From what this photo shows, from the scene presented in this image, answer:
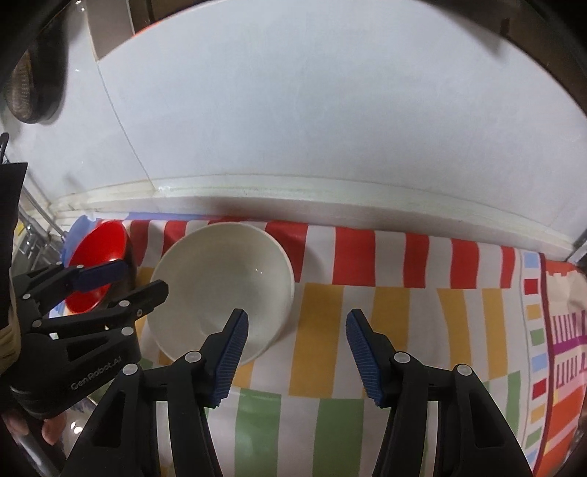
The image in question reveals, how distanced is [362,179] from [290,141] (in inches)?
3.17

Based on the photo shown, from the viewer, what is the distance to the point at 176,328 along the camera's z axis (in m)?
0.171

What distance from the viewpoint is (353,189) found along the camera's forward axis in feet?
0.722

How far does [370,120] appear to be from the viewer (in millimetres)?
156

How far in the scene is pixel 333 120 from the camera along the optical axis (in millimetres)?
163

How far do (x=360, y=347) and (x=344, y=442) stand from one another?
0.412 feet

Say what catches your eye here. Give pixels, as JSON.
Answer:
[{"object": "strainer", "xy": [32, 84]}, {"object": "red bowl", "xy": [97, 260]}]

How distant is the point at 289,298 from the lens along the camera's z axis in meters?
0.163

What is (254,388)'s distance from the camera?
0.169 metres

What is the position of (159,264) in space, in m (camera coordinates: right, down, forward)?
(-0.125, 0.012, 0.180)

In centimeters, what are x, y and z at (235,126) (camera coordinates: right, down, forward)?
(-5.5, -11.5, 17.9)

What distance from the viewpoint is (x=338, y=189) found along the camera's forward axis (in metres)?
0.223

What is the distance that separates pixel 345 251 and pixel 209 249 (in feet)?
0.441

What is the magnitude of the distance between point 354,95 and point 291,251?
0.526ft

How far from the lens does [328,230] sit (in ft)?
0.753

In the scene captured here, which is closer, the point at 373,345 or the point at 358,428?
the point at 373,345

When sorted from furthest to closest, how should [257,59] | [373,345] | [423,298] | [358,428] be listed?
[423,298] > [358,428] > [257,59] > [373,345]

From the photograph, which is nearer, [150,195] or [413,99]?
[413,99]
